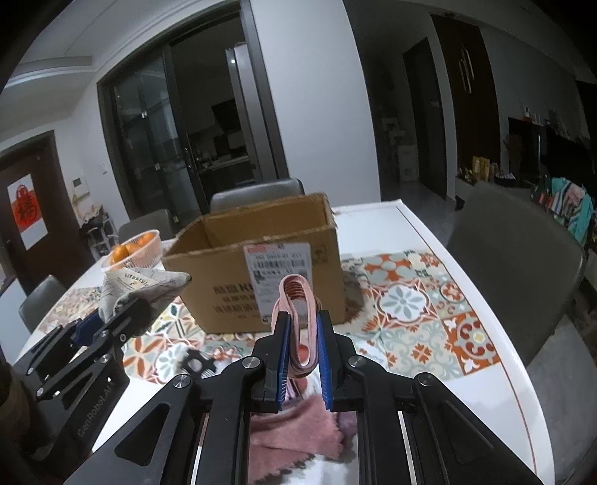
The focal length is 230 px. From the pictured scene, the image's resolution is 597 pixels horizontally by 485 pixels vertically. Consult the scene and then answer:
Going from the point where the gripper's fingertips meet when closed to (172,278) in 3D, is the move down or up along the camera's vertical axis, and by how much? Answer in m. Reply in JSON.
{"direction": "up", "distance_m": 0.020}

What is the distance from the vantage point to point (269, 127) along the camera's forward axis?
50.68 inches

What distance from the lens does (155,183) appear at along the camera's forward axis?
1.626 m

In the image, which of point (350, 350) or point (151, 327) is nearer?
point (350, 350)

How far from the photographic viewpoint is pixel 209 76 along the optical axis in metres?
2.533

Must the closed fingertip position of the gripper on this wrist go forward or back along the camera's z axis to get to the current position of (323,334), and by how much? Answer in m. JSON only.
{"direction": "back", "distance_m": 0.033}

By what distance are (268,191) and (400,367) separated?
26.10 inches

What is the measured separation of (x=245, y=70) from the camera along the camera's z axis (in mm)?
1193

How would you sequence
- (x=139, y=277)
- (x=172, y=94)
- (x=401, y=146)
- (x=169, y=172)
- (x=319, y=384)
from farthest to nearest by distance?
(x=401, y=146)
(x=169, y=172)
(x=172, y=94)
(x=319, y=384)
(x=139, y=277)

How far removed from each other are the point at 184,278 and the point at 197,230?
0.234 m

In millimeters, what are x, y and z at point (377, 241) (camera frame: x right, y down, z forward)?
(166, -35, 489)

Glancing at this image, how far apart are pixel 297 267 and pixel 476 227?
406mm

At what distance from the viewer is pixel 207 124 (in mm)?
3001

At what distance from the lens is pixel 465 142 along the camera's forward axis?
172.2 centimetres

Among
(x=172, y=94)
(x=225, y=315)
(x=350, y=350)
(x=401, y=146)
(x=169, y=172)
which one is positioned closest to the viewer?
(x=350, y=350)

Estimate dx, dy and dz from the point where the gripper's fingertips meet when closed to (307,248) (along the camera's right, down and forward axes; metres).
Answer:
(0.005, -0.046, 0.118)

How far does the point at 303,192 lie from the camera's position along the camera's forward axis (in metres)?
0.718

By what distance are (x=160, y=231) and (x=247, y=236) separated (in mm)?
661

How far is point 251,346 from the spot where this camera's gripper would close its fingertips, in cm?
21.6

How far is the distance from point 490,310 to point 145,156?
224.8 centimetres

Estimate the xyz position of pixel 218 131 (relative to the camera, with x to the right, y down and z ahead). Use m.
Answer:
(-1.381, -2.083, 3.220)

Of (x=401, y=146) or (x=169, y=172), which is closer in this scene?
(x=169, y=172)

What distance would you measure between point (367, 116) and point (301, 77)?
47.4 cm

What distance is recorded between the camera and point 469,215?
0.418 meters

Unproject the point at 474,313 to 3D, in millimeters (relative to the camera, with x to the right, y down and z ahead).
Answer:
(253, 82, 262)

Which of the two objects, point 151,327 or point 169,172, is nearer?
point 151,327

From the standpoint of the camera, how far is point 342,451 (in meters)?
0.164
